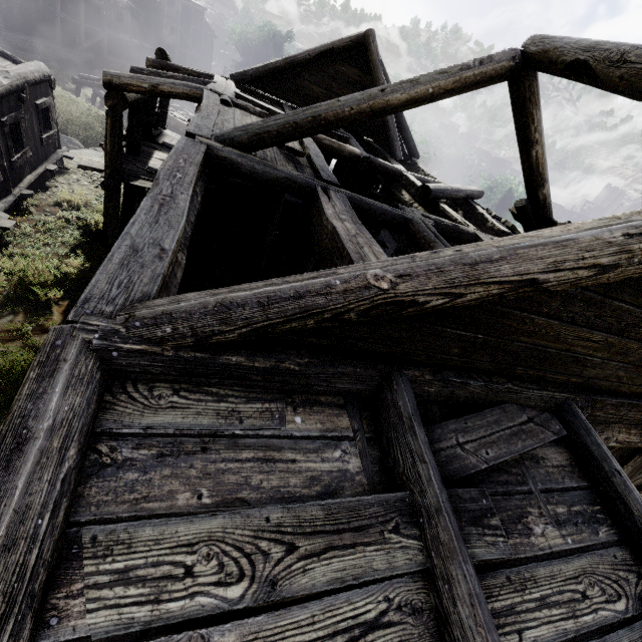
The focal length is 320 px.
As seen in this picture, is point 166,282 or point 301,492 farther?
point 166,282

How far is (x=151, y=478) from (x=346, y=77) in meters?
15.3

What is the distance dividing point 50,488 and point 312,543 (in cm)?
128

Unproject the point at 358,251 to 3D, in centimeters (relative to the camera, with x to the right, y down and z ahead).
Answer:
(48, -88, 407)

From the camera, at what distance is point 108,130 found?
8.71m

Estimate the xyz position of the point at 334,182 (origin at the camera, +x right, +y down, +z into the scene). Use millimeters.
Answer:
(268, -2754, 6363)

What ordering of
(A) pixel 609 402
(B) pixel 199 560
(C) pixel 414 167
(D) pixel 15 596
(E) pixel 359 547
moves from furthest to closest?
(C) pixel 414 167
(A) pixel 609 402
(E) pixel 359 547
(B) pixel 199 560
(D) pixel 15 596

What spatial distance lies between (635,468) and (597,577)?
4593 mm

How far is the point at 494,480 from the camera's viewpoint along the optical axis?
8.49ft

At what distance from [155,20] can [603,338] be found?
59671 mm

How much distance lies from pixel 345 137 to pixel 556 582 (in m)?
12.8

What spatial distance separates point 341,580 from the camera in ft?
5.52

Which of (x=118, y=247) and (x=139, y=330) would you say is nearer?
(x=139, y=330)

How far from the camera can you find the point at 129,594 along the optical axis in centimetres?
140

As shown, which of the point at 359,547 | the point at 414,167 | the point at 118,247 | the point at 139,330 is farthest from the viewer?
the point at 414,167

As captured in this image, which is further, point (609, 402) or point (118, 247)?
point (609, 402)

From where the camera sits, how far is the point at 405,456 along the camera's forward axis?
221 centimetres

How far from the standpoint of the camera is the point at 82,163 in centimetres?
971

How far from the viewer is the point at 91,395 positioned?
174 centimetres

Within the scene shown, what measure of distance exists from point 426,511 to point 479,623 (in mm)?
542

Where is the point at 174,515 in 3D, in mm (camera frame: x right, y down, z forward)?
(-750, 991, 1639)

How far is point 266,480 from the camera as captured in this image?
1.91 m

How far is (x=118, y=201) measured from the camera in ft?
33.1
